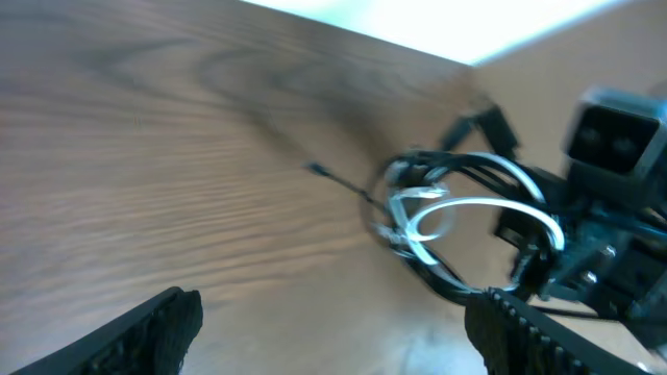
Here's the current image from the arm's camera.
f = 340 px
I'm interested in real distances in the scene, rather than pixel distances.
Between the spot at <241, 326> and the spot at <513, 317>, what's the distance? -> 33.2 centimetres.
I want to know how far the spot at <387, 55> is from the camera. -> 65.0 centimetres.
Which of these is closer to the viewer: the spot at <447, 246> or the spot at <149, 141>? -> The spot at <149, 141>.
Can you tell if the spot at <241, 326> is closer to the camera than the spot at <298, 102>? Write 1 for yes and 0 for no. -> 1
